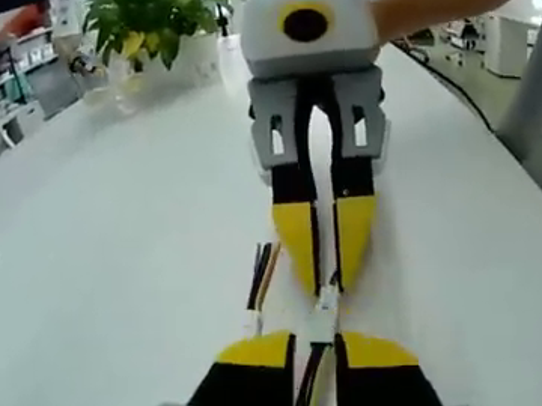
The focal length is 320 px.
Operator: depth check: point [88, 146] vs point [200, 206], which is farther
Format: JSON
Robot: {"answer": "point [88, 146]"}
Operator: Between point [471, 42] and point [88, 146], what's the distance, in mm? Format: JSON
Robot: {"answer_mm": 4639}
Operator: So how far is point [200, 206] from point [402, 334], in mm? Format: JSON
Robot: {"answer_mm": 203}
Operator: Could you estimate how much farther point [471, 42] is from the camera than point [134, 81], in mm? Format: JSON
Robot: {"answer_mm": 2677}
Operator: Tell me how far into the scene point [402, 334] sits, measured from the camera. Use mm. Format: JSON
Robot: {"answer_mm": 147}
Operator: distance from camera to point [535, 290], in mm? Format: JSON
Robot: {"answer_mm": 136}
